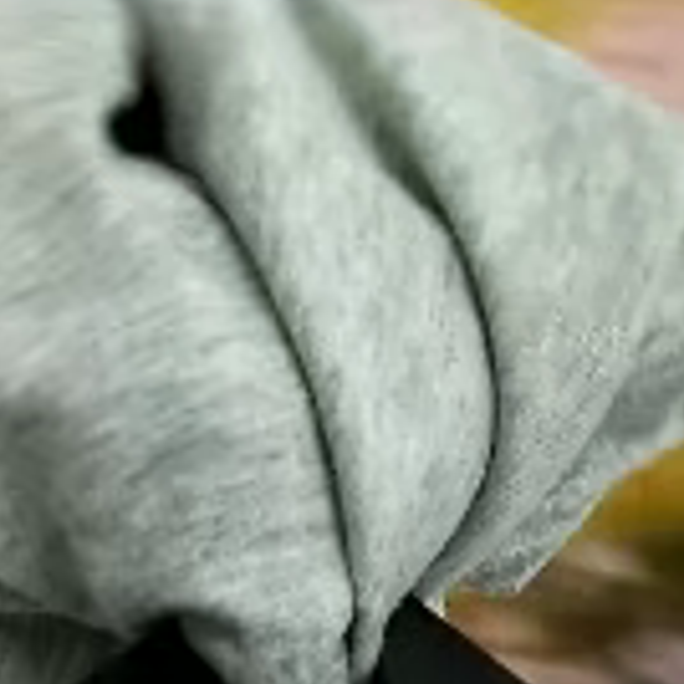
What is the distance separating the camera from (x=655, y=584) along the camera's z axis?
488 mm

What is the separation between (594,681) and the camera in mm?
470

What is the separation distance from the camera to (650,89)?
499 mm

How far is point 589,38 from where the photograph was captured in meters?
0.49

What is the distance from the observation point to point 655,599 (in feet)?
1.60

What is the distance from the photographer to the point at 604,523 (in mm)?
477

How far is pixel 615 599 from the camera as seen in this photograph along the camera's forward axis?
0.48 metres

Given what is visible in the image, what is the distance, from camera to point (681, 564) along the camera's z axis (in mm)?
494

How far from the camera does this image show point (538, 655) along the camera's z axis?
1.500 feet
